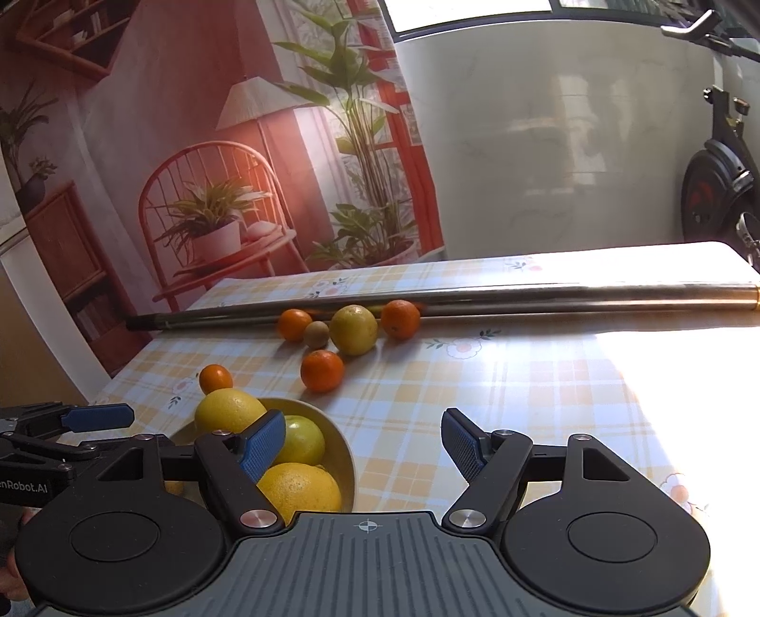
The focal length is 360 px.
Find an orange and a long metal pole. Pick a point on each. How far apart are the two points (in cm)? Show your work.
Orange: at (323, 369), depth ~ 29.5 cm
Long metal pole: at (611, 298), depth ~ 26.5 cm
Gap in the image plane ~ 26.6 cm
Depth gap = 29.5 - 26.5 = 3.0 cm
Distance = sqrt(gap in the image plane**2 + depth gap**2) = sqrt(26.6**2 + 3.0**2) = 26.8 cm
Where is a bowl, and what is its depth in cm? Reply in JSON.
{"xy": [338, 461], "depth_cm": 21.0}
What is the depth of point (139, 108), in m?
0.656
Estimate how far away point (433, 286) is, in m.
0.412
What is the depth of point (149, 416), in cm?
35.0
